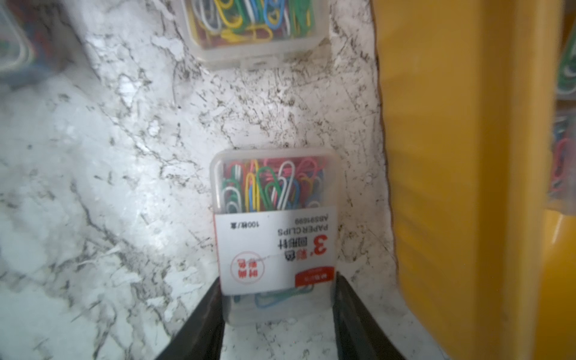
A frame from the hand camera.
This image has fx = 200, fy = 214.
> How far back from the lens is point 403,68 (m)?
0.084 meters
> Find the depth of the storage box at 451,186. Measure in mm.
73 millimeters
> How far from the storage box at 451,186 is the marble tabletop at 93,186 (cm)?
14.4 centimeters
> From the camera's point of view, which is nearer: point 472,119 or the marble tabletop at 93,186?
point 472,119
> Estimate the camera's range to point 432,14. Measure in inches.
2.6 inches
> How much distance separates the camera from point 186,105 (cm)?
9.0 centimeters
